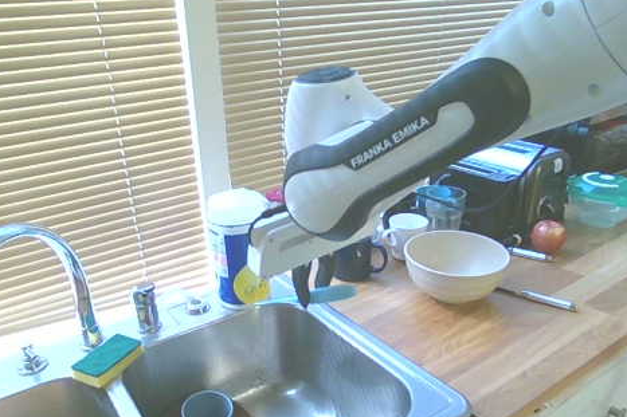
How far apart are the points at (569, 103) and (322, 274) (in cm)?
42.7
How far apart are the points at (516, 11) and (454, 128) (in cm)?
9.7
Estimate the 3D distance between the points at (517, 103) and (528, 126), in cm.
2.8
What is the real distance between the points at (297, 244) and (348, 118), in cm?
18.7
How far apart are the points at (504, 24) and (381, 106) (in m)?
0.183
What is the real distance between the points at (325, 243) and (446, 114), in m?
0.330
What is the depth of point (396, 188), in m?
0.464
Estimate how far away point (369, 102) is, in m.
0.575
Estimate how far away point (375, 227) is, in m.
0.756
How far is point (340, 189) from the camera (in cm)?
49.3
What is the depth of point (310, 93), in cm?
57.6
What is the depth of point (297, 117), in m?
0.594
